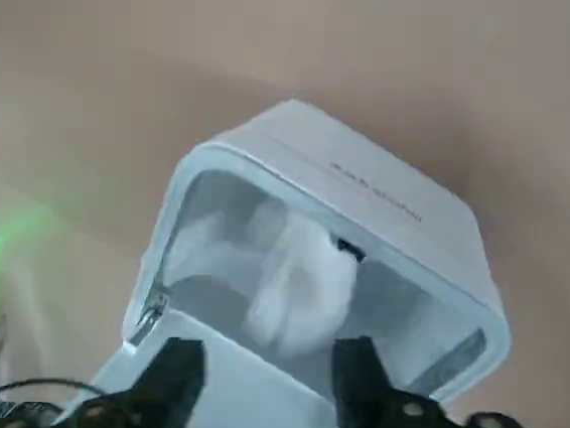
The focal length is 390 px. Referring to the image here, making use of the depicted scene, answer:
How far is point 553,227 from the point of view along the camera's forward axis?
23.0cm

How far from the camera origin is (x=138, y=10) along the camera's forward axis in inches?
10.07

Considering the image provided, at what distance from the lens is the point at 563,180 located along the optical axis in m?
0.218

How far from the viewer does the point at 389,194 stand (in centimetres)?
18.1

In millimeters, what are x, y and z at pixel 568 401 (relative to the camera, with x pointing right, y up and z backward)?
(213, -141, -280)

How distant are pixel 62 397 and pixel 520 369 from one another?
0.564 m

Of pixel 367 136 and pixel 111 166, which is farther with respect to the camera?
pixel 111 166

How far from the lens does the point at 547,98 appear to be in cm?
20.4

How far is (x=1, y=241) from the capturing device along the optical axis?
1.357 feet

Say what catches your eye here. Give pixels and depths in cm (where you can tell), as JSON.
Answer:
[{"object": "tissue", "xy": [297, 279]}, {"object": "open bin", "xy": [373, 205], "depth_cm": 16.3}]

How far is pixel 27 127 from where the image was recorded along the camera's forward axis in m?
0.330

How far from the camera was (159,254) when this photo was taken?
0.597 ft

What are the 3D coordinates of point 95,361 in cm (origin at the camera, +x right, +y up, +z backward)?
(-22.7, -17.6, -46.3)

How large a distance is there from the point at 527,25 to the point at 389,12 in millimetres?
69

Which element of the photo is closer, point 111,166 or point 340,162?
point 340,162

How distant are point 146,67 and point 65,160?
12.2cm

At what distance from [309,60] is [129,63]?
129mm

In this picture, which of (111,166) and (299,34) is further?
(111,166)
